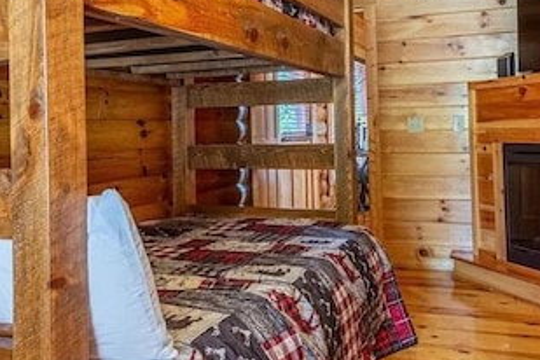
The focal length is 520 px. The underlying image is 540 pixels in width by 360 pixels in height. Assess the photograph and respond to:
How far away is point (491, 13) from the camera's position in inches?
131

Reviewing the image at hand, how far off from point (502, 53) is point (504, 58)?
0.18 m

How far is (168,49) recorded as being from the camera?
2.36 meters

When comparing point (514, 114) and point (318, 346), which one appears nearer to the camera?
point (318, 346)

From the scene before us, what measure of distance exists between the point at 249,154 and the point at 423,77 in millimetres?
1528

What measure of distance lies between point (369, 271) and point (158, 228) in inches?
42.6

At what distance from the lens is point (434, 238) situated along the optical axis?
372 cm

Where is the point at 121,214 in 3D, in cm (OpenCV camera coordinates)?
(-29, 6, 108)

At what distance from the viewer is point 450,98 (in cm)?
355

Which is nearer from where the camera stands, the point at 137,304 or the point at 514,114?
the point at 137,304

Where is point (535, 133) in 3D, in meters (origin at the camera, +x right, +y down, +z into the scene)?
(1.51, -0.26, 2.83)

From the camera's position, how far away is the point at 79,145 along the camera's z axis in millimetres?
958

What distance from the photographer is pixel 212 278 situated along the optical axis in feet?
5.74

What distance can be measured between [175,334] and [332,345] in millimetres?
655

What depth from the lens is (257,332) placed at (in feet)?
4.59

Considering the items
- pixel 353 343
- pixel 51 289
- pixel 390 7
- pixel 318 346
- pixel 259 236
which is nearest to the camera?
pixel 51 289

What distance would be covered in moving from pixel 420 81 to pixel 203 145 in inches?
63.6

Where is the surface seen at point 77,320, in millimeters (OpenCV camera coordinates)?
(-328, 238, 976)

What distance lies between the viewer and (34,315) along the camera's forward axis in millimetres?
938

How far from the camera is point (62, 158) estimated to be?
0.92 metres

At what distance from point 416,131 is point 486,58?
70cm

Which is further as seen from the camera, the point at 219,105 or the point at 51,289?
the point at 219,105

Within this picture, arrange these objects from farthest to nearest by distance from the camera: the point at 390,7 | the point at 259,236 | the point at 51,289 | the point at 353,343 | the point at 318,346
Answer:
the point at 390,7
the point at 259,236
the point at 353,343
the point at 318,346
the point at 51,289
